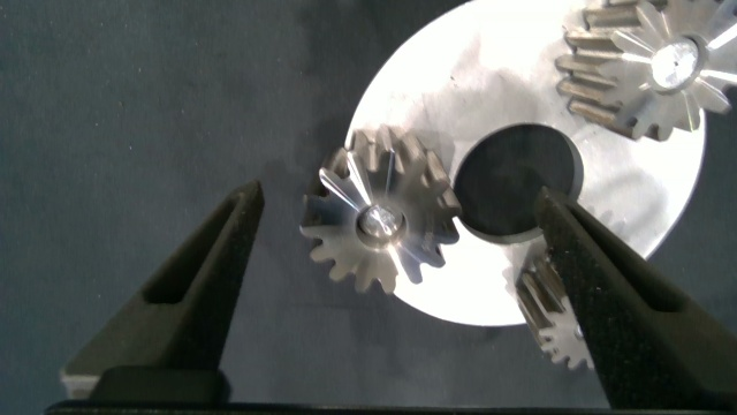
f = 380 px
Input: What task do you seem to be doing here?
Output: Assembling gears
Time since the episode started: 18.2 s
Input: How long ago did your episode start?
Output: Your episode started 18.2 s ago.
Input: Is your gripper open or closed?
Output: Your gripper is open.
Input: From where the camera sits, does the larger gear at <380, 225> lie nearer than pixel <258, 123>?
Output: Yes
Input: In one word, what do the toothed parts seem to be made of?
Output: Metal
